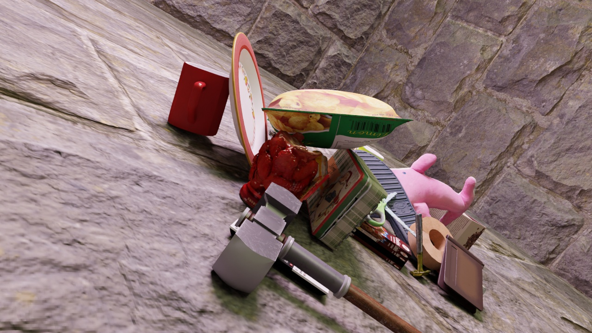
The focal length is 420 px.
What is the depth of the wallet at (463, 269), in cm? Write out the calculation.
Edges: (447, 235), (481, 310)
True size parallel to the image plane ≈ 14.4 cm
Size in the image = sqrt((481 - 447)^2 + (310 - 235)^2) = 82 px
Depth = focal length * true size / size in the image = 420 * 14.4 / 82 = 73.8 cm
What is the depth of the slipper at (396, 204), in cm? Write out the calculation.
Edges: (361, 150), (408, 244)
True size parallel to the image plane ≈ 21.2 cm
Size in the image = sqrt((408 - 361)^2 + (244 - 150)^2) = 105 px
Depth = focal length * true size / size in the image = 420 * 21.2 / 105 = 84.8 cm
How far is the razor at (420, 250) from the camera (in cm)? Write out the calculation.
Edges: (416, 214), (425, 275)
True size parallel to the image plane ≈ 10.5 cm
Size in the image = sqrt((425 - 416)^2 + (275 - 214)^2) = 62 px
Depth = focal length * true size / size in the image = 420 * 10.5 / 62 = 71.1 cm
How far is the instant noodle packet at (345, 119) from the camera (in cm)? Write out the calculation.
Edges: (261, 108), (411, 120)
True size parallel to the image plane ≈ 23.6 cm
Size in the image = sqrt((411 - 261)^2 + (120 - 108)^2) = 150 px
Depth = focal length * true size / size in the image = 420 * 23.6 / 150 = 66.1 cm
